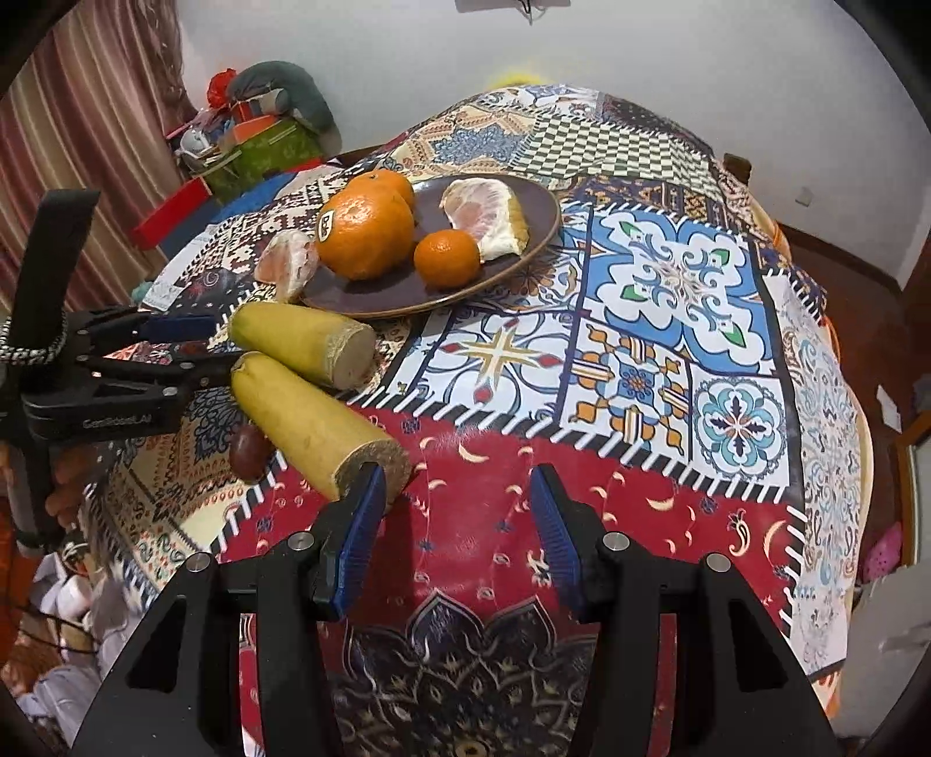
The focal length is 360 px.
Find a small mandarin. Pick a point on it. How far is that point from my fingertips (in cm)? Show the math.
Where the fingertips would meet: at (457, 485), depth ~ 12.9 cm
Small mandarin: at (447, 258), depth ~ 18.5 cm
Ahead = object depth - fingertip depth = 18.5 - 12.9 = 5.6 cm
Right of the fingertips ~ -0.5 cm
Down from the fingertips ~ -10.5 cm
Straight-line distance = sqrt(ahead**2 + right**2 + down**2) = sqrt(5.6**2 + (-0.5)**2 + (-10.5)**2) = 11.9 cm
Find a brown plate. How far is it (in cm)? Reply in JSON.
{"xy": [543, 215], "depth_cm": 21.2}
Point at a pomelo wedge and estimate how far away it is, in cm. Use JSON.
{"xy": [489, 212], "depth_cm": 21.7}
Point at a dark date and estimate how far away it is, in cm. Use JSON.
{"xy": [247, 448], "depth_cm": 14.9}
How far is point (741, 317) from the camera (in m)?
0.171
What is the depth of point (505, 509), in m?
0.125
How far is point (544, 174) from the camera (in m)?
0.345
